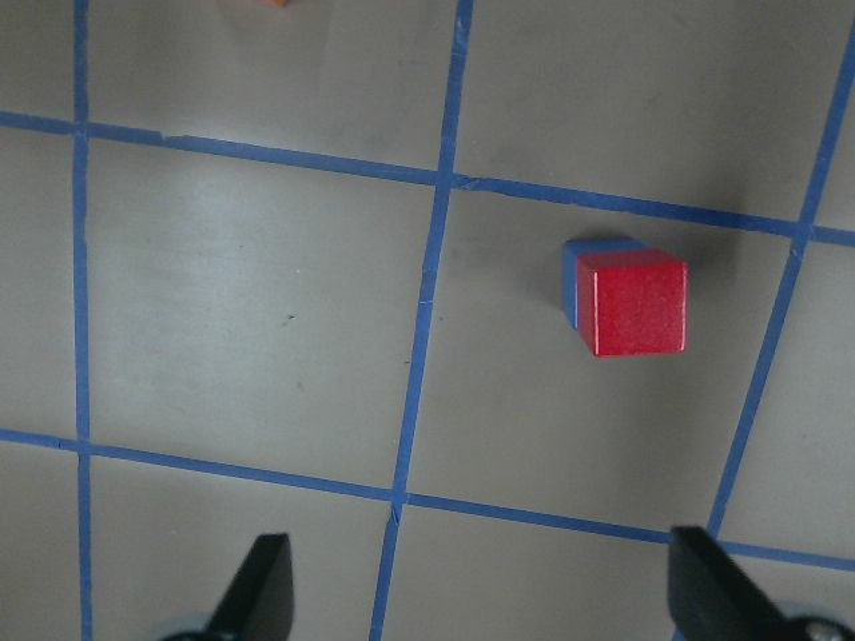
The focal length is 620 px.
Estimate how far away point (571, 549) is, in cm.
48.0
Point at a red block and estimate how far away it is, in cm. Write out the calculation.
Pixel: (633, 290)
Endpoints: (577, 302), (686, 302)
Span in the image = 686 − 577 = 109 px
Real span ≈ 5.8 cm
Depth = focal length × real span ÷ span in the image = 620 × 5.8 ÷ 109 = 33.0 cm
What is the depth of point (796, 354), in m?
0.429
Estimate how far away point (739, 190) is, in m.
0.402
